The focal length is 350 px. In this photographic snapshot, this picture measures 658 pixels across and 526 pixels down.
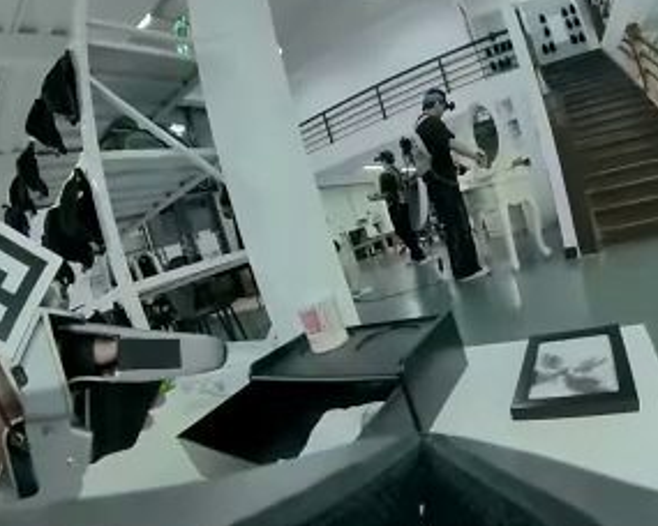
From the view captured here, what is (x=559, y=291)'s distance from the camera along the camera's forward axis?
1.857 meters

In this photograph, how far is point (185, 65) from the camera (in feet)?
4.707

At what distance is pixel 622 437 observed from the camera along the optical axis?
187 mm

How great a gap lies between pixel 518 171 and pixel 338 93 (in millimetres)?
4808

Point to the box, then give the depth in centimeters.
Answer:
(335,365), 39.5 centimeters

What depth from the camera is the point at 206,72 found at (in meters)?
1.281

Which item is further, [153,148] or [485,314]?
[485,314]

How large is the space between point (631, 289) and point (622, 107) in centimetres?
317.7

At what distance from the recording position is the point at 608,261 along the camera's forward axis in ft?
6.327

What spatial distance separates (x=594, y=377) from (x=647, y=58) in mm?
4692

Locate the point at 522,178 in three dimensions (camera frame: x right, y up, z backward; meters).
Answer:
(1.615, 0.738, -2.604)

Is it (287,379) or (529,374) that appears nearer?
(529,374)

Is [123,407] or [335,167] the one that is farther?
[335,167]

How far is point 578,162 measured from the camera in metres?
2.110

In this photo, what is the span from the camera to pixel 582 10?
160.97 inches

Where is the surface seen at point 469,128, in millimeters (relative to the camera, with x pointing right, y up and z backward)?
(1350, 1372, -3146)

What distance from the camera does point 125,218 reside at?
2.008m

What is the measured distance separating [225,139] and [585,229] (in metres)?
2.494
